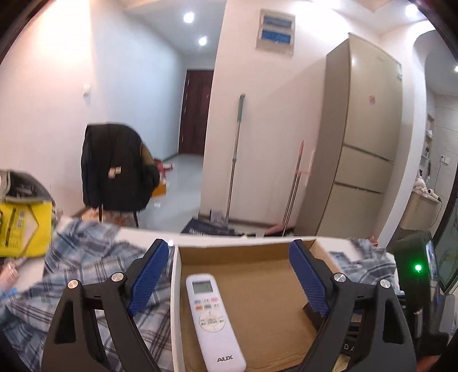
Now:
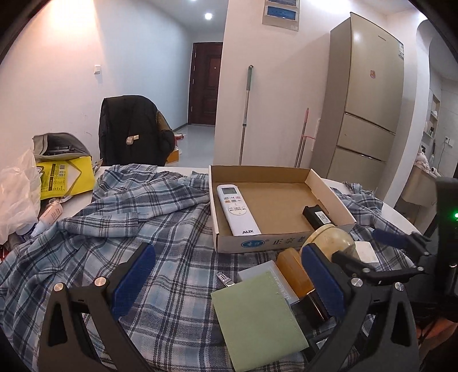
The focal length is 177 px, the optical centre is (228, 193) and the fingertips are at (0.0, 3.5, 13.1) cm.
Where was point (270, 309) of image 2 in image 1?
out of view
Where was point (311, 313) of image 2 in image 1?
out of view
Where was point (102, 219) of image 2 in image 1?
[47, 312]
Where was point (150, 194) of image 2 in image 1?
[101, 282]
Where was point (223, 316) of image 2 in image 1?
out of view
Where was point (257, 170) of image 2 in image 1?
[244, 249]
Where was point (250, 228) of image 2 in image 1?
[228, 354]
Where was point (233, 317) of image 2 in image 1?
out of view
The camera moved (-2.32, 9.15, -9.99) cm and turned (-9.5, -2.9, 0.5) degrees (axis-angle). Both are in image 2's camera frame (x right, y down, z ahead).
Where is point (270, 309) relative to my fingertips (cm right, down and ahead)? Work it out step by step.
Same point in image 1: out of view, so can't triangulate
Depth ≈ 14.0 cm
Right of the camera ≈ 4.0 cm
Down from the camera ≈ 11.3 cm
Offset = (right, down, depth) − fingertips = (4.0, 11.3, 14.0) − (0.0, 3.5, 13.1) = (4.0, 7.8, 0.9) cm
Between the fingers? no
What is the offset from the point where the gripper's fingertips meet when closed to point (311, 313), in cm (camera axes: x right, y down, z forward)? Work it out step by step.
Same point in image 1: out of view, so can't triangulate
Depth ≈ 13.9 cm
Right of the camera ≈ 8.8 cm
Down from the camera ≈ 12.8 cm
Offset = (right, down, depth) − fingertips = (8.8, 12.8, 13.9) − (0.0, 3.5, 13.1) = (8.8, 9.3, 0.8) cm
Between the fingers? no
